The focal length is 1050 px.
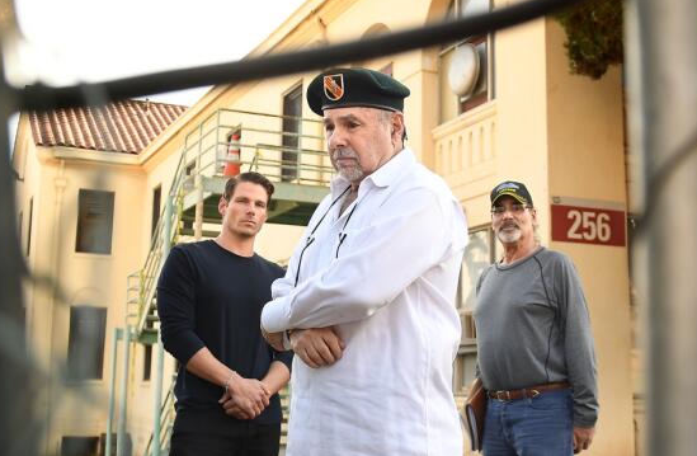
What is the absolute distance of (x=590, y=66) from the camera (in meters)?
9.78

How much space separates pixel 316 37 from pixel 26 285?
14.2 m

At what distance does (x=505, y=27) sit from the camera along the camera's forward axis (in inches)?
42.1

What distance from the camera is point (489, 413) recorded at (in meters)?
4.65

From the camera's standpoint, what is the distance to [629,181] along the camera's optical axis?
10563mm

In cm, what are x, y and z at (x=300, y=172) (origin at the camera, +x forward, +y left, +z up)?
(1348, 61, 72)

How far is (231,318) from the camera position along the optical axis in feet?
14.0

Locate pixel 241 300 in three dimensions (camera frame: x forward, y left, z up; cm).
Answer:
(432, 43, -29)

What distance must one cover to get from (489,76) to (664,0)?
422 inches

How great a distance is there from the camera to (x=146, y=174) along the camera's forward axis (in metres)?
22.6

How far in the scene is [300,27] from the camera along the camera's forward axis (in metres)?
15.3

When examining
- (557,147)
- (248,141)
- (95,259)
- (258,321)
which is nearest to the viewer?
(95,259)

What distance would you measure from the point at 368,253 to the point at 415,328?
0.26 m

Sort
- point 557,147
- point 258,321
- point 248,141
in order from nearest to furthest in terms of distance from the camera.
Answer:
point 258,321
point 557,147
point 248,141

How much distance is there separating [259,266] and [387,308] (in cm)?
164

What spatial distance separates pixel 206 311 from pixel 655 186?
362cm

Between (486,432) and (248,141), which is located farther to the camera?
(248,141)

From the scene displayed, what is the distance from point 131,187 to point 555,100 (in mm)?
12498

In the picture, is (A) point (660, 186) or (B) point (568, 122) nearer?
(A) point (660, 186)

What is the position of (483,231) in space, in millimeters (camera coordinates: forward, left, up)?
(10871, -1394, -36)

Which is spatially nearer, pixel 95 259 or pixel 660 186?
pixel 660 186

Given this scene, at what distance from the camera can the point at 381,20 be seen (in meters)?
13.1

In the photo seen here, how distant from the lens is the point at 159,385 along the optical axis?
9.68 m
